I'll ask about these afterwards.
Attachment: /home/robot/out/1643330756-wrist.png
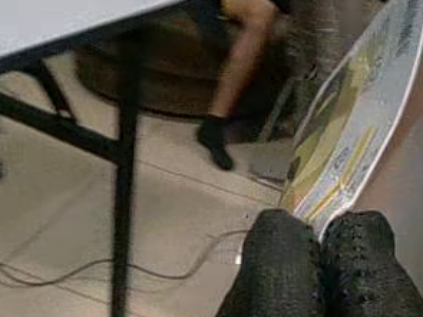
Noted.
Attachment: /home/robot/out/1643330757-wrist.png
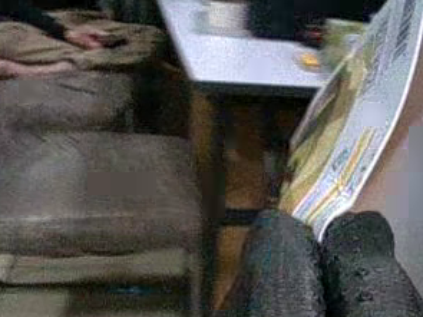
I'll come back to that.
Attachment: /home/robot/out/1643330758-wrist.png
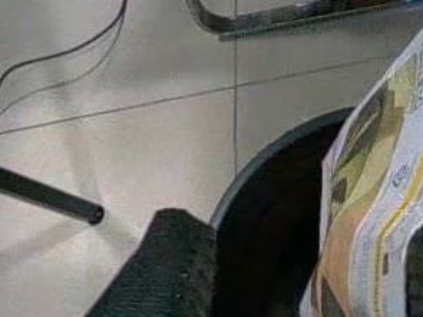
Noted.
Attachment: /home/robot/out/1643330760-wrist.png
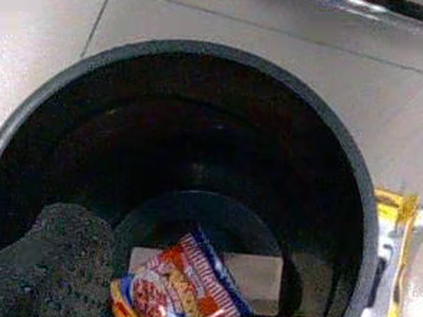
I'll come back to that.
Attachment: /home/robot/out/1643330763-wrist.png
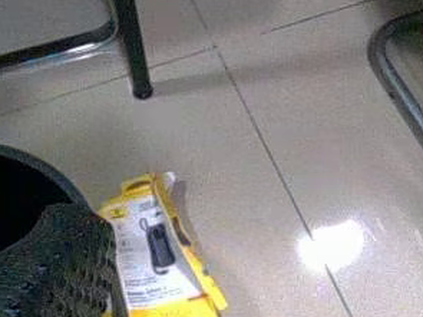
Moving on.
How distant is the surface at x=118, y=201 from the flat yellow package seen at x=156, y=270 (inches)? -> 4.0
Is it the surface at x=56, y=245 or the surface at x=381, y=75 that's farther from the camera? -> surface at x=381, y=75
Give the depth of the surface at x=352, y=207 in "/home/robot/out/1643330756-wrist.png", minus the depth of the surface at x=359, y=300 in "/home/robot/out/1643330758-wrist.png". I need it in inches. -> -1.2
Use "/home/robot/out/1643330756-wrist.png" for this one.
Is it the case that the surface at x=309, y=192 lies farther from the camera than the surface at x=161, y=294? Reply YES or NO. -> NO
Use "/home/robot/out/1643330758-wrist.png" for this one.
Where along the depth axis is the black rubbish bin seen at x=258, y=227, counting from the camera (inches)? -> 17.4
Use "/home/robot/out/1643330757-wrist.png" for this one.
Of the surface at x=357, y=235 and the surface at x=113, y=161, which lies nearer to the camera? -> surface at x=357, y=235
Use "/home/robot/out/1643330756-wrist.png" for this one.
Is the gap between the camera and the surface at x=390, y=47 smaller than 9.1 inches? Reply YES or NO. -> YES
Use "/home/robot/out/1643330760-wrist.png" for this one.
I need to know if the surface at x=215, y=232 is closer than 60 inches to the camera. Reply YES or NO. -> YES
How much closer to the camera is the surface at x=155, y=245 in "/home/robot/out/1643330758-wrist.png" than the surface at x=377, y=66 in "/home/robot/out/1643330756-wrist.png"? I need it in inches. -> 1.7
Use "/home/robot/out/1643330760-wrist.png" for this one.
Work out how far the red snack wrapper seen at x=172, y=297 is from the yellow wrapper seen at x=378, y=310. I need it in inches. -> 7.9
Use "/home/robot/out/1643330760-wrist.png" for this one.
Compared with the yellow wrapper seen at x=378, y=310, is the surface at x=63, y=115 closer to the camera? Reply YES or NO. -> YES
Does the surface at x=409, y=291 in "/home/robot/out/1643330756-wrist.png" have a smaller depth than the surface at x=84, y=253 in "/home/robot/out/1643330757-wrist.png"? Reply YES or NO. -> YES
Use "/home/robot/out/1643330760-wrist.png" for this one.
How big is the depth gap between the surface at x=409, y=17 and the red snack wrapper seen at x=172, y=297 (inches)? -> 5.1
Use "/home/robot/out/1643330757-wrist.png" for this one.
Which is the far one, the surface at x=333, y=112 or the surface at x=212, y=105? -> surface at x=212, y=105
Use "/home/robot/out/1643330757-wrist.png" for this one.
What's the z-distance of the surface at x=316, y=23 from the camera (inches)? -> 40.4
